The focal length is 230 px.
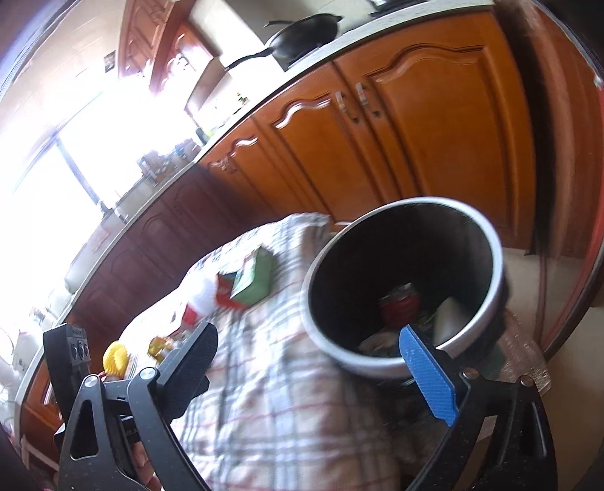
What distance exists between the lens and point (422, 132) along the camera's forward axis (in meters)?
0.492

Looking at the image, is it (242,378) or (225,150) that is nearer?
(242,378)

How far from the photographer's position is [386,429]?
160 millimetres

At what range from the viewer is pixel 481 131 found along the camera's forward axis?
37.4cm

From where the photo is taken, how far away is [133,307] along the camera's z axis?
1306 mm

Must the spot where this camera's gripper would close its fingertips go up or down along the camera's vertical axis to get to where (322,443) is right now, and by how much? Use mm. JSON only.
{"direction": "down", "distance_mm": 103}

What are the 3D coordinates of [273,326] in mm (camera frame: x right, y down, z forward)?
(-38, 77, 257)

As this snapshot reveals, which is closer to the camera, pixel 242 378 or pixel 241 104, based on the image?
pixel 242 378

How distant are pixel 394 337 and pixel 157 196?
165.9 cm

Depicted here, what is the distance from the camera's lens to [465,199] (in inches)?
21.86

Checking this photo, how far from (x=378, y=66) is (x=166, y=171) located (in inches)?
72.82

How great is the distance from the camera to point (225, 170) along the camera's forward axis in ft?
4.221

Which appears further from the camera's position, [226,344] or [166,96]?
[166,96]

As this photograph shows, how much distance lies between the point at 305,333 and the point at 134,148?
2.437 metres

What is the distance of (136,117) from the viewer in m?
1.529

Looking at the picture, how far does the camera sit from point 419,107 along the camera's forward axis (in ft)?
1.443

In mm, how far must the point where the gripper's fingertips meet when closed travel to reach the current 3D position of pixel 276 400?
113

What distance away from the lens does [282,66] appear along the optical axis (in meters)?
0.820

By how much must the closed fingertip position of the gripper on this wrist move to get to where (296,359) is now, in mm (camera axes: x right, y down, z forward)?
(-11, 57, 75)

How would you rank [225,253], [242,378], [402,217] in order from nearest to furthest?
[242,378] → [402,217] → [225,253]

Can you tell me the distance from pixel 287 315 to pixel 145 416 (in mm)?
210

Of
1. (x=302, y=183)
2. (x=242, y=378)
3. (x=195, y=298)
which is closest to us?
(x=242, y=378)

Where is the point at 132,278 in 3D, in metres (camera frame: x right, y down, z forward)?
(-1.222, 0.131, 1.294)

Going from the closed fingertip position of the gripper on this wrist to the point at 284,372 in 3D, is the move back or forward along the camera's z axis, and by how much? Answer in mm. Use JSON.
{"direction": "forward", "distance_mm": 70}

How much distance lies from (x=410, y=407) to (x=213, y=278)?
355 mm

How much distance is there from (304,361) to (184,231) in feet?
5.225

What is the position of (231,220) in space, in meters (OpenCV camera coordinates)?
(-0.571, -0.300, 1.694)
